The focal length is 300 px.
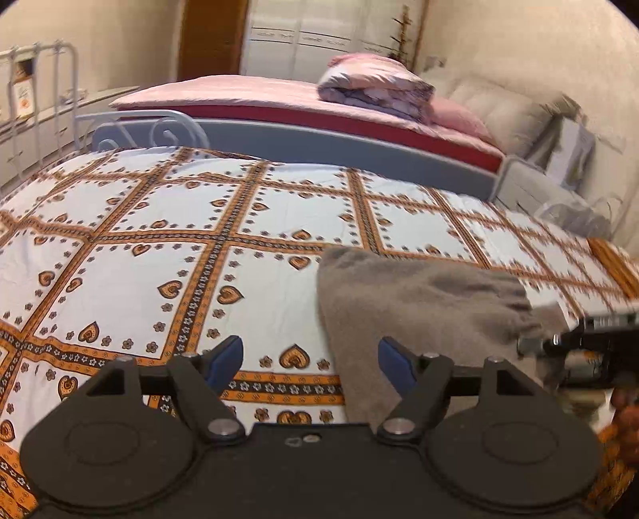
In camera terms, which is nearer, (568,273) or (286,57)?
(568,273)

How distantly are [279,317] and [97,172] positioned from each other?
1.775 ft

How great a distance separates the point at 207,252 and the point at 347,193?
0.308 metres

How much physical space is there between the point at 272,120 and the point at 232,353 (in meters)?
1.167

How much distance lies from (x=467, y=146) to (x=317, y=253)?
1.181 meters

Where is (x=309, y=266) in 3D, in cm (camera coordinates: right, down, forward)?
(-0.4, -0.5, 35.1)

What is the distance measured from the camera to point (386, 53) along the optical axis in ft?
9.527

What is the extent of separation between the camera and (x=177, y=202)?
0.429 m

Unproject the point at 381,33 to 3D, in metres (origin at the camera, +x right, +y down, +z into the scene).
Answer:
(0.855, -2.949, 2.745)

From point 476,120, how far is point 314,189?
1.283 meters

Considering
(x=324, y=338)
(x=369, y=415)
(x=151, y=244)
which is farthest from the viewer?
(x=151, y=244)

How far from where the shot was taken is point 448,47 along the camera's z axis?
216.3cm

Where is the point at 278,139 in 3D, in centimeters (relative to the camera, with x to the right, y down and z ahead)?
(-13.3, -51.7, 108.0)

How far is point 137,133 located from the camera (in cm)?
100.3

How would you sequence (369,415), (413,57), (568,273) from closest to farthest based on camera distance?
(369,415) < (568,273) < (413,57)

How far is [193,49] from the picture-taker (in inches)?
118.55

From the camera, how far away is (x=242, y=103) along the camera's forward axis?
104.4 cm

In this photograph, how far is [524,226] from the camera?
0.630 m

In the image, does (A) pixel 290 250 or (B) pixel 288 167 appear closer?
(A) pixel 290 250

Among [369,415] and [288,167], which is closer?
[369,415]

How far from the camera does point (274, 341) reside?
0.260m

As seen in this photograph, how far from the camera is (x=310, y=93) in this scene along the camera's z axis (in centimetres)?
136.4

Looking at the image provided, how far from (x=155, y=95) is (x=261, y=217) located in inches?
46.57
